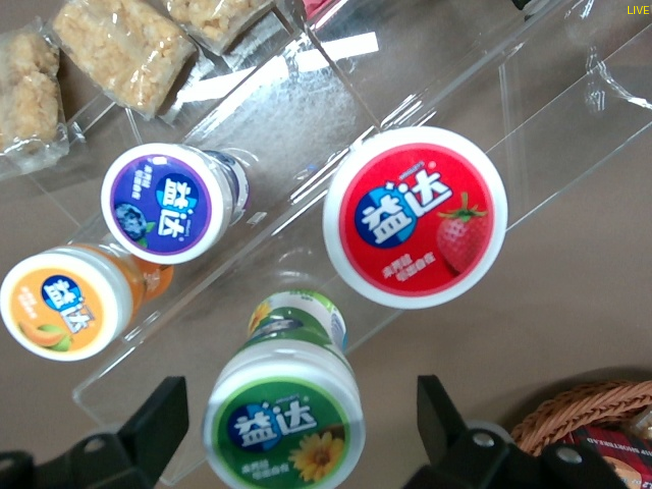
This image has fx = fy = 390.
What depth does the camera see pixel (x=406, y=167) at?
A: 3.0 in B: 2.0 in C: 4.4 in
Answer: C
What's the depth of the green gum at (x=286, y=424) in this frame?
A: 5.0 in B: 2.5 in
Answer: A
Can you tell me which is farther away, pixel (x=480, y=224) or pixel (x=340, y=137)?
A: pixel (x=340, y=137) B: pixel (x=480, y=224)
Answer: A
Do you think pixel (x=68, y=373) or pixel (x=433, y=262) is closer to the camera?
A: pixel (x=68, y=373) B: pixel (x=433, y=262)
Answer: B
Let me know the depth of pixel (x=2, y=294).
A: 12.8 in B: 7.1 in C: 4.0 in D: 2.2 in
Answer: B
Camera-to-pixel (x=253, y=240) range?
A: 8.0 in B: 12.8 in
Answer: A
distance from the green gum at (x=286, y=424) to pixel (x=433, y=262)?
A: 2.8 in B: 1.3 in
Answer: A
